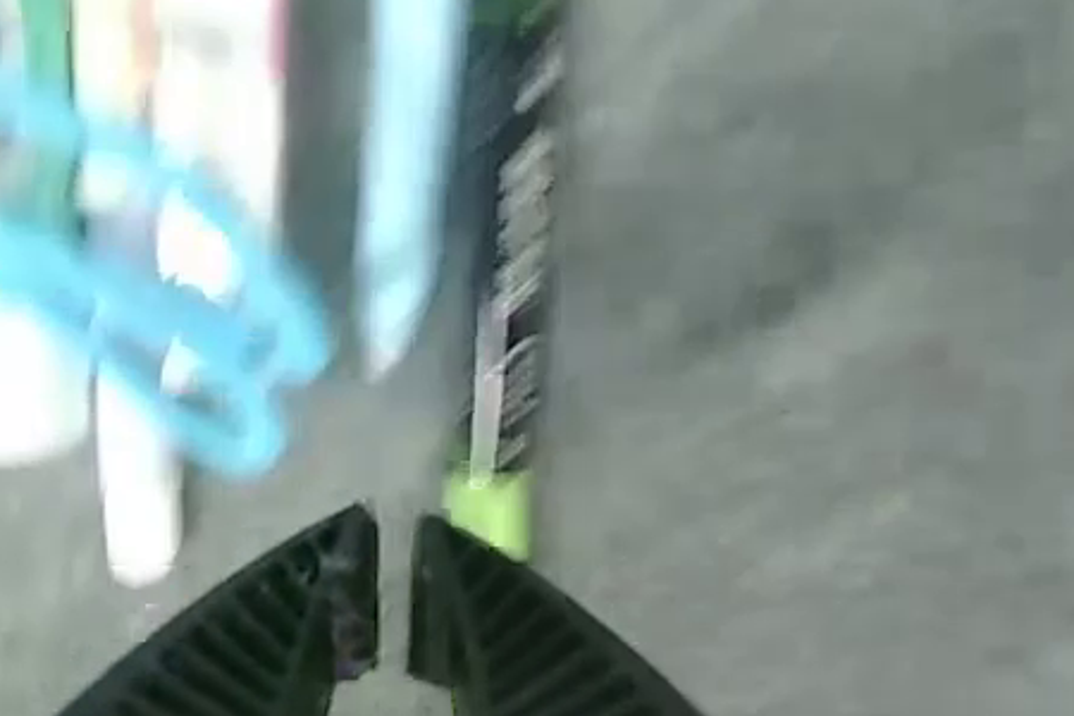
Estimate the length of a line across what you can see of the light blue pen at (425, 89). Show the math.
True span ≈ 1.2 cm
Endpoints: (371, 86), (457, 92)
Span in the image = √((457 − 371)² + (92 − 86)²) = 86 px
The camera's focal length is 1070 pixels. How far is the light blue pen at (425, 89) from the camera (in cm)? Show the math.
Distance = focal length × true span ÷ span in the image = 1070 × 1.2 ÷ 86 = 14.9 cm
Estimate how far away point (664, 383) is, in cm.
17.0
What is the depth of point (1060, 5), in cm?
15.4
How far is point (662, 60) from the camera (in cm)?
15.5
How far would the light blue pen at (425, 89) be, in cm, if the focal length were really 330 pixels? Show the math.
Distance = focal length × true span ÷ span in the image = 330 × 1.2 ÷ 86 = 4.6 cm
